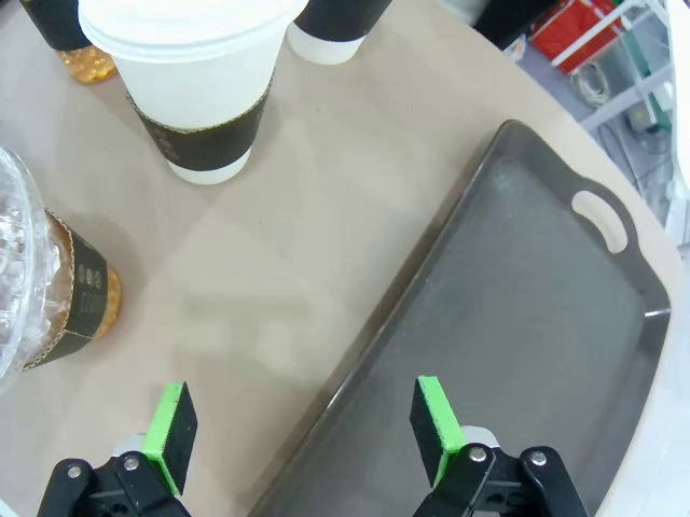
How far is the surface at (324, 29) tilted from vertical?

6°

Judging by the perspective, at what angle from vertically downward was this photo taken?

18°

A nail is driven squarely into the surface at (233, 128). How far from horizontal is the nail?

4°

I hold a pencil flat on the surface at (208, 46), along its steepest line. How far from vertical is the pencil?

11°

